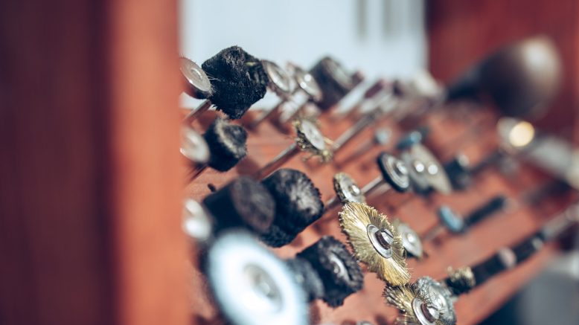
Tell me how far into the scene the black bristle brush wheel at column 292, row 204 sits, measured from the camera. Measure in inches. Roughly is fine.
9 inches
